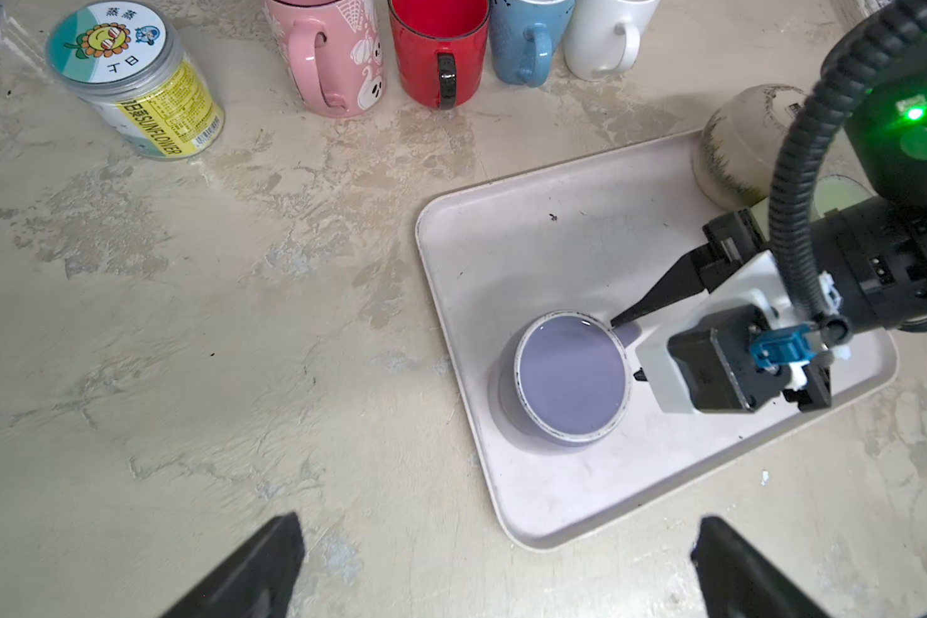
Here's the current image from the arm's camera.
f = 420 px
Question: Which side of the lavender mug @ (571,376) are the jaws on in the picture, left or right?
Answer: left

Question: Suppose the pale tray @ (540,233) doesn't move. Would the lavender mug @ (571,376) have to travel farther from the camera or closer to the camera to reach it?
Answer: farther

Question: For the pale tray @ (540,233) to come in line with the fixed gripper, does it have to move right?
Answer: no

